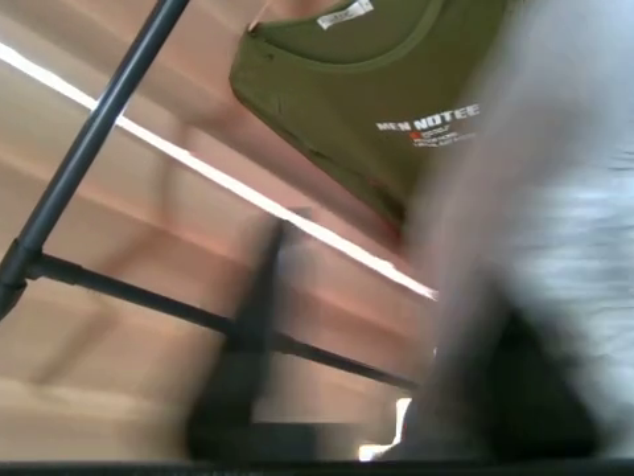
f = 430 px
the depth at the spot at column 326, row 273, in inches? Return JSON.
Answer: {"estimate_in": 36.2}
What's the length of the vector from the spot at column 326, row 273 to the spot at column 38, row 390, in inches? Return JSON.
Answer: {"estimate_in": 21.2}
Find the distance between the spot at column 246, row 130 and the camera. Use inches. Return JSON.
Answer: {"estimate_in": 27.2}
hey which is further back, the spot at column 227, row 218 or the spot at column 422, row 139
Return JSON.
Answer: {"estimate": "spot at column 227, row 218"}
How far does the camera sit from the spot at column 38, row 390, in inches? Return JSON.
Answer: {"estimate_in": 26.2}
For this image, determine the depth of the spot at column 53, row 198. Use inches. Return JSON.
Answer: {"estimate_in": 16.3}
